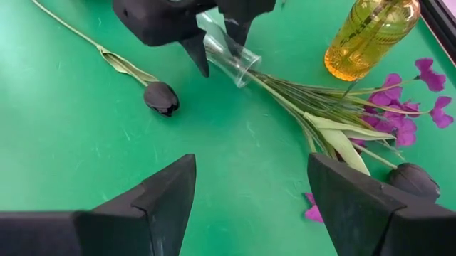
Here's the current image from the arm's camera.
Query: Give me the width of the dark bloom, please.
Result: 4.5 cm
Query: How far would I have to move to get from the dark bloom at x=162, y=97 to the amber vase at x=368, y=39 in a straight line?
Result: 24.1 cm
